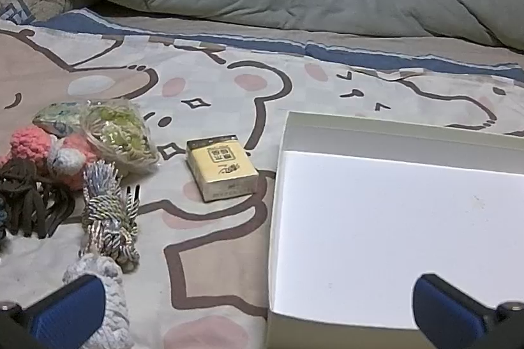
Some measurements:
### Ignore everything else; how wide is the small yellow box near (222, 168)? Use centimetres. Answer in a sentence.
It measures about 5.8 centimeters.

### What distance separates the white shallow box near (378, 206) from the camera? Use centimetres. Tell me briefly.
Around 46.2 centimeters.

